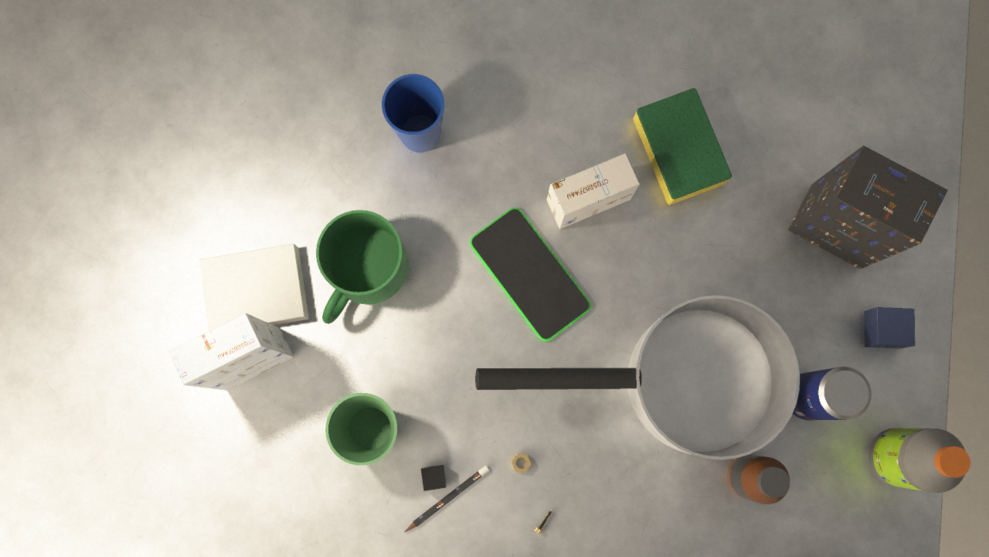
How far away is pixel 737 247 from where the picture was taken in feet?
3.97

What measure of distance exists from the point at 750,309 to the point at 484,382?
0.30 meters

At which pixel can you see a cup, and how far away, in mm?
(361, 428), 1179 mm

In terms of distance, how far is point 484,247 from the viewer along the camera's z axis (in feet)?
3.95

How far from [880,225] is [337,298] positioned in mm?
561

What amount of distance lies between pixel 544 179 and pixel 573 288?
133mm

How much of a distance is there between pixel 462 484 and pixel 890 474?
460 mm

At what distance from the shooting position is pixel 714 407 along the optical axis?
1183 mm

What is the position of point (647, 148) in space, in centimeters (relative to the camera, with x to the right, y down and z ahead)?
(17.6, -14.9, 121.2)

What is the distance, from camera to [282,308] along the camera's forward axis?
3.846 ft

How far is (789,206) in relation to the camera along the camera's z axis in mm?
1218

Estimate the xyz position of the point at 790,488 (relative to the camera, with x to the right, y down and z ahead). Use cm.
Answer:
(33.0, 23.3, 117.4)

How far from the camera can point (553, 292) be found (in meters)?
1.20

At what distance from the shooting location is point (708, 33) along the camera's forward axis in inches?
49.06

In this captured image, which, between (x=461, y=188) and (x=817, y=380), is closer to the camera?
(x=817, y=380)

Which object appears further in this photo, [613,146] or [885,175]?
[613,146]

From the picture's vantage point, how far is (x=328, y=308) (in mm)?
1125
